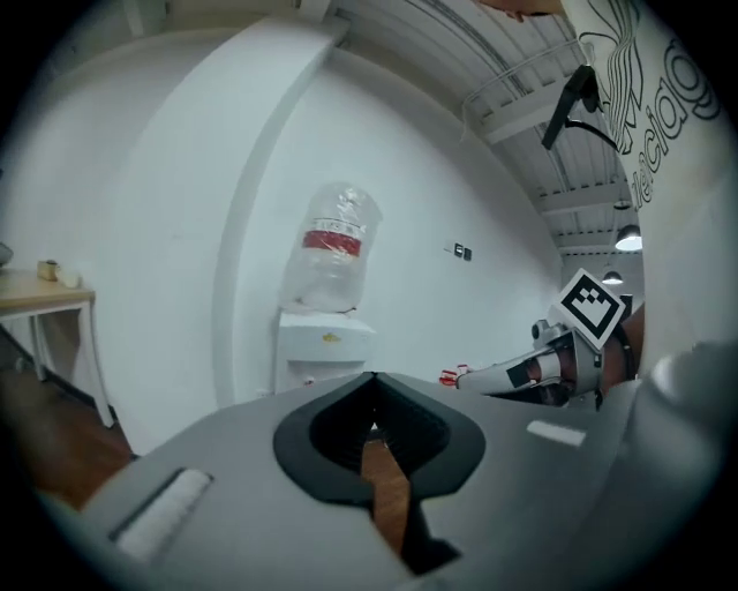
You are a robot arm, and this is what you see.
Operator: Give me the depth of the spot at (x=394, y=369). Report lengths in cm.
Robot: around 99.2 cm
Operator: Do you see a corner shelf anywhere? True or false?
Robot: false
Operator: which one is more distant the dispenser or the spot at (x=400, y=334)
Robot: the spot at (x=400, y=334)
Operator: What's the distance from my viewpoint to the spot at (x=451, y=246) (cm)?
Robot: around 112.9 cm
